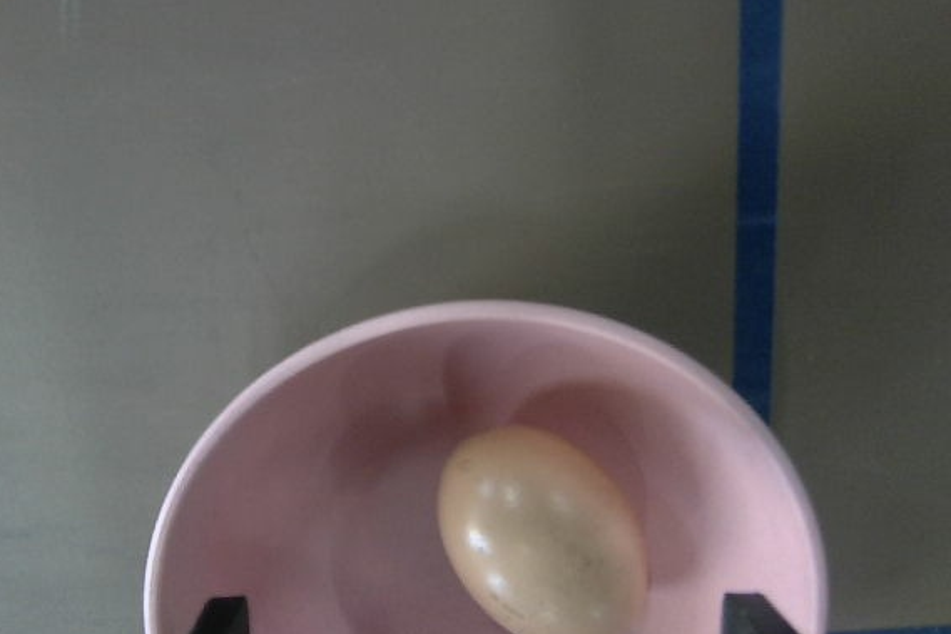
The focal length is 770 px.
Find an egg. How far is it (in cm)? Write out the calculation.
Location: (540, 529)
Edge pixels: (463, 583), (623, 492)
Apparent span = √((623 - 463)² + (583 - 492)²) = 184 px
Real span ≈ 4.2 cm
Depth = focal length · real span / apparent span = 770 · 4.2 / 184 = 17.6 cm
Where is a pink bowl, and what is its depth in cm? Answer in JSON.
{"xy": [300, 507], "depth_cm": 18.8}
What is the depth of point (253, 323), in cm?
19.6
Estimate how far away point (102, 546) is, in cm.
21.3
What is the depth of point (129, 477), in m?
0.208
